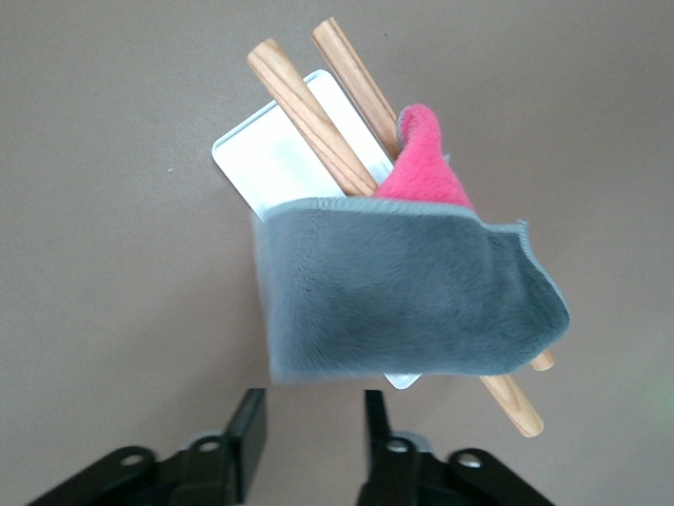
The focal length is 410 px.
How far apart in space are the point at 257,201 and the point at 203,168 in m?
0.04

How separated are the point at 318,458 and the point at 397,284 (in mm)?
231

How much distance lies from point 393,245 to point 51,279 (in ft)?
0.79

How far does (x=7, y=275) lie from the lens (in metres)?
0.26

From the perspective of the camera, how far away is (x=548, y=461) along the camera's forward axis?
38.8 centimetres

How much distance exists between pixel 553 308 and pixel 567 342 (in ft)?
0.83

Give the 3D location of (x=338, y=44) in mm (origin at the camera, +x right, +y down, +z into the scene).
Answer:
(-1, -105, 201)

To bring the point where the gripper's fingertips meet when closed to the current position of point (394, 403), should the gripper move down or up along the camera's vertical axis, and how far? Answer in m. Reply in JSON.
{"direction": "down", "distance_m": 0.059}

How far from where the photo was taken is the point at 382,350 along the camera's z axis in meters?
0.16

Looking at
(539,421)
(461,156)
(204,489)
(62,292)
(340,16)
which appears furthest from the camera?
(461,156)

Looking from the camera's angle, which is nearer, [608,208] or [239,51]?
[239,51]

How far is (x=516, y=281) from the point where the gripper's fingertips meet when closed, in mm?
98

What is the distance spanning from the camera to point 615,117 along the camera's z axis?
1.224ft

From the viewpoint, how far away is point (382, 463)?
109 millimetres

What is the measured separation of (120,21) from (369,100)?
184mm

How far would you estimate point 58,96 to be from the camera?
26.0 cm

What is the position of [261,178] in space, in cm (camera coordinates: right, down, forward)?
(-5.6, -5.6, 29.2)

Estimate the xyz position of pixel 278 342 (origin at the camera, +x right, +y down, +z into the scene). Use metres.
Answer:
(-0.024, 0.033, 0.159)

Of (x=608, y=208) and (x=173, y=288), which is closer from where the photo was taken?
(x=173, y=288)

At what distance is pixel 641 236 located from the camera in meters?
0.39

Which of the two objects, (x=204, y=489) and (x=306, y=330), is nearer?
(x=204, y=489)

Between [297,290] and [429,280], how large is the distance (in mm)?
51

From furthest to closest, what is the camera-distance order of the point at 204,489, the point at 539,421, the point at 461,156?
the point at 461,156 > the point at 539,421 > the point at 204,489

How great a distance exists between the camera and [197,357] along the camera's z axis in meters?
0.30

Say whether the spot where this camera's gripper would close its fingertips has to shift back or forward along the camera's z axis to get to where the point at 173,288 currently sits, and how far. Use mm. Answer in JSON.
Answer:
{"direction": "forward", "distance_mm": 124}

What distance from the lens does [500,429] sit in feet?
1.21

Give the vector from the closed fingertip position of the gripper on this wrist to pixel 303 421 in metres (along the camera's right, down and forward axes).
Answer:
(-0.019, 0.067, 0.158)
